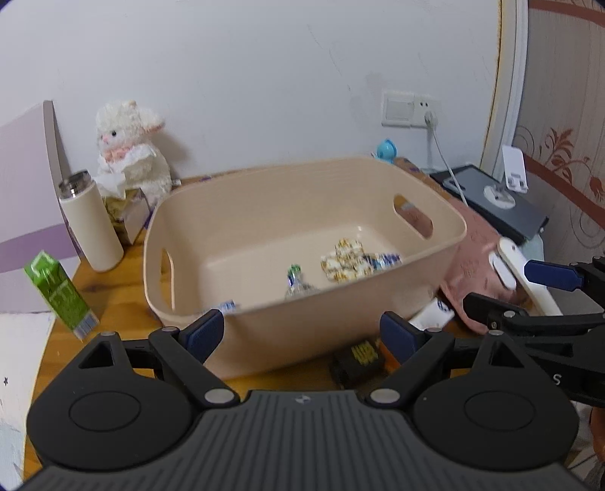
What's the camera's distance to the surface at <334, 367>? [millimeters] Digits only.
236
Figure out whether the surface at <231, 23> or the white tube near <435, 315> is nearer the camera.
white tube near <435, 315>
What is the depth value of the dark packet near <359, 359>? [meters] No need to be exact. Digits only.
0.23
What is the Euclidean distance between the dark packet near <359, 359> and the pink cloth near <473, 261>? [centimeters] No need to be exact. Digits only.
18
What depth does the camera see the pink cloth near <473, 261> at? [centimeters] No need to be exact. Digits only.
28
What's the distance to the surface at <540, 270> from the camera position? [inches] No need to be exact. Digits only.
6
